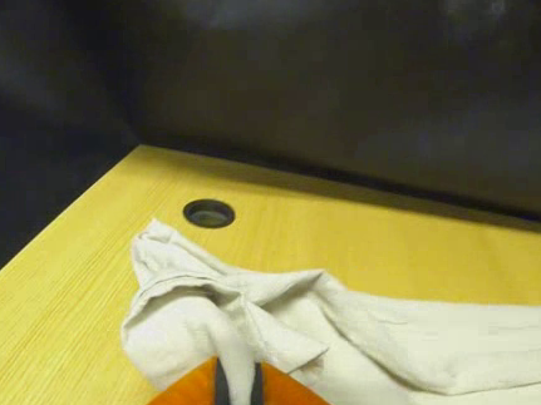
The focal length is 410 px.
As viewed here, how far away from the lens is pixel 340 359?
0.236 m

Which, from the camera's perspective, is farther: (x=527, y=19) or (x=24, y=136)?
(x=24, y=136)

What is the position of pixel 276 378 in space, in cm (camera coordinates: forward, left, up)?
(13.0, -0.3, -7.1)

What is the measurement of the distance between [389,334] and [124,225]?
253 mm

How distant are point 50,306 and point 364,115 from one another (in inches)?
13.79

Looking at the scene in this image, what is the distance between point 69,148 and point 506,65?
523 mm

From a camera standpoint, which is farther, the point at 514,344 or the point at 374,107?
the point at 374,107

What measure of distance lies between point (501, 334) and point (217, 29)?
0.389m

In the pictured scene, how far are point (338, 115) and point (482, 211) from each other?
25.8cm

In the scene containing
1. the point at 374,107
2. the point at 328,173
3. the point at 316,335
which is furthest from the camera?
the point at 328,173

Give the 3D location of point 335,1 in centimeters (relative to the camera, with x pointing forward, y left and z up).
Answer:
(31.1, -6.1, 20.0)

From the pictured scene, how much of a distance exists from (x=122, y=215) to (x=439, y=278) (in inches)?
12.35

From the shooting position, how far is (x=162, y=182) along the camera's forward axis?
17.54 inches

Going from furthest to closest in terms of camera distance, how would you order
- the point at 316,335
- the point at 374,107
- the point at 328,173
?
the point at 328,173
the point at 374,107
the point at 316,335

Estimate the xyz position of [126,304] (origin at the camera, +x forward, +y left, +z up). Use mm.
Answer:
(268, 103, -84)

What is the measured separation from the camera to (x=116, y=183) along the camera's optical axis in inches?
16.72

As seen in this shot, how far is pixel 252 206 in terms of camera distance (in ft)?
1.397

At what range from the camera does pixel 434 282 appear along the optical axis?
13.76 inches

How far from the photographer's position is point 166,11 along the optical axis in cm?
32.8

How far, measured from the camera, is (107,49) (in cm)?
37.0

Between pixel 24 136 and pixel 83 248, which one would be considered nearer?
pixel 83 248

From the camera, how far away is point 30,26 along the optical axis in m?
0.334

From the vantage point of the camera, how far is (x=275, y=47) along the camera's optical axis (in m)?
0.349
